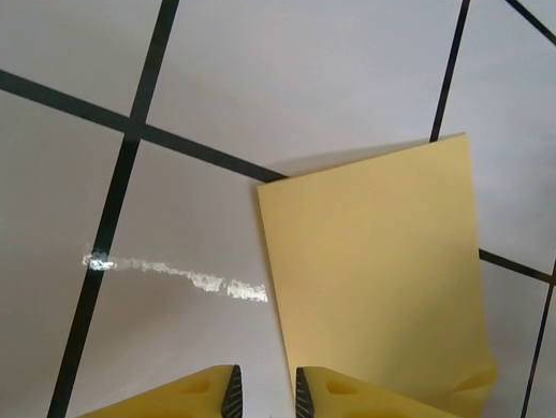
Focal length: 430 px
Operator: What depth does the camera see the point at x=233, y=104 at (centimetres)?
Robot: 11 centimetres
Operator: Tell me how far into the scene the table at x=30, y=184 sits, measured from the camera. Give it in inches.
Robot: 4 inches
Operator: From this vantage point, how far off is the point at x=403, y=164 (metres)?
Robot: 0.15 metres
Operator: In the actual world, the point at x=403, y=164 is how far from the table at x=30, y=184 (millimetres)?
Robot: 112 millimetres
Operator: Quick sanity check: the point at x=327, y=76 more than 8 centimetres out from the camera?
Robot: Yes
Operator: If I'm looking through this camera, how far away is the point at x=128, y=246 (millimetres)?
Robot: 101 millimetres
